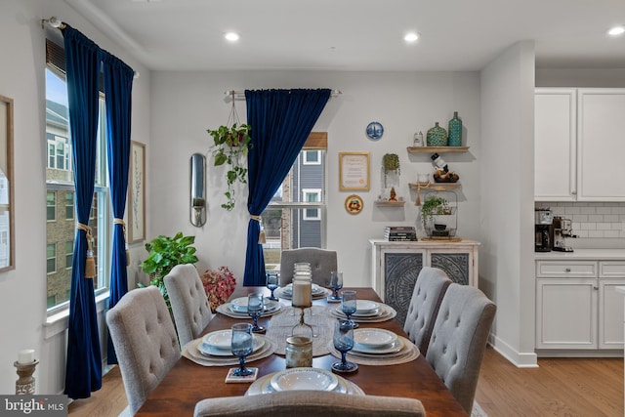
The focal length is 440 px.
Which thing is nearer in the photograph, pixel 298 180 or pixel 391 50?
pixel 391 50

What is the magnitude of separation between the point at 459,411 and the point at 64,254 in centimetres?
280

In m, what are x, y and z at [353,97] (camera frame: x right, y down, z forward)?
(0.42, -1.15, 4.55)

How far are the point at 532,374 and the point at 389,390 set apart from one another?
2666 mm

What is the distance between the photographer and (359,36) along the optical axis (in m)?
3.60

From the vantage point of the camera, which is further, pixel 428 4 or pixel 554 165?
pixel 554 165

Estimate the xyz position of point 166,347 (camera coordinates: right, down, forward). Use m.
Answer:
(-0.62, 0.59, 1.88)

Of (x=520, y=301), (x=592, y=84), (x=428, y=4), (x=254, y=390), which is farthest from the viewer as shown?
(x=592, y=84)

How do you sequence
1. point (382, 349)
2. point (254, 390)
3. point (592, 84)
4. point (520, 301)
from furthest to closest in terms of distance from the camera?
point (592, 84) → point (520, 301) → point (382, 349) → point (254, 390)

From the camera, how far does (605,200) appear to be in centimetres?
402

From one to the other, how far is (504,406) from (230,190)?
305 cm

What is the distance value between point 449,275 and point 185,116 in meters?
3.07

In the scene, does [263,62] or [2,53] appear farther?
[263,62]

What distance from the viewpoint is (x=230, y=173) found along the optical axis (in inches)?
173

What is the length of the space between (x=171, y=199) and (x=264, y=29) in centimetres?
202

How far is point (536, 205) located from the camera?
14.1 feet

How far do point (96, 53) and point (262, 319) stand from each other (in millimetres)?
2273

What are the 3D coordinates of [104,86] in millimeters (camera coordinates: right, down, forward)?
(-1611, -943, 3410)

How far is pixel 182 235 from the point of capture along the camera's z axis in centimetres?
426

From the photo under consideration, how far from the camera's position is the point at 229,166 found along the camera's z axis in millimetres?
4543

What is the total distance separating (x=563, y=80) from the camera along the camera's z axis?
14.5 feet

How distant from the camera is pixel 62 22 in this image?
2.76 meters

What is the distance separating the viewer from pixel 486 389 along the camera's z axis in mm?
3213
